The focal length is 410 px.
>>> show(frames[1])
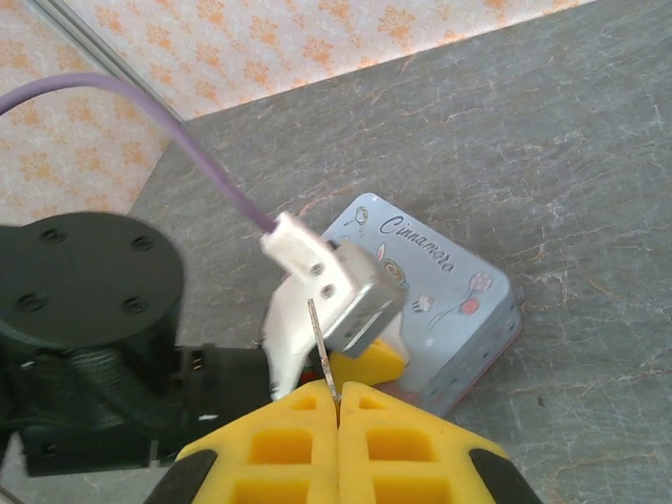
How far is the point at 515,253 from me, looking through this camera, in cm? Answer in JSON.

{"estimate_cm": 37.0}

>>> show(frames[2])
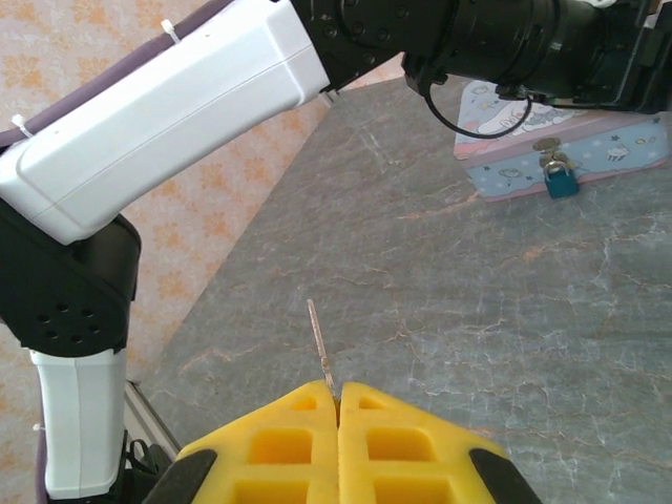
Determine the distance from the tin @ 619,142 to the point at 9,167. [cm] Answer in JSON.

{"estimate_cm": 43.6}

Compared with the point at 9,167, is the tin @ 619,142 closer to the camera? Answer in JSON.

{"estimate": false}

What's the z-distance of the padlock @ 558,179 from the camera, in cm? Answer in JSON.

{"estimate_cm": 38.8}

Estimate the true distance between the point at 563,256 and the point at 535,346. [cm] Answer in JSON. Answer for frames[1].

{"estimate_cm": 8.2}

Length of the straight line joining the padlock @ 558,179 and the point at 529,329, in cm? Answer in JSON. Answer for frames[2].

{"estimate_cm": 14.8}

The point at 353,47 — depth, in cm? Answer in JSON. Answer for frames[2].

{"estimate_cm": 21.1}

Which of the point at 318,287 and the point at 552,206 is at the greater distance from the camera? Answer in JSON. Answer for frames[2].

{"estimate": "point at 318,287"}

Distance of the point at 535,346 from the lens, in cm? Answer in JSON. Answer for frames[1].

{"estimate_cm": 32.2}

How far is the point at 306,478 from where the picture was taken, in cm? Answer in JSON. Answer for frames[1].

{"estimate_cm": 5.8}

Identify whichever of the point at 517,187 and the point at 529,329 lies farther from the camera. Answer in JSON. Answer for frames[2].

{"estimate": "point at 517,187"}

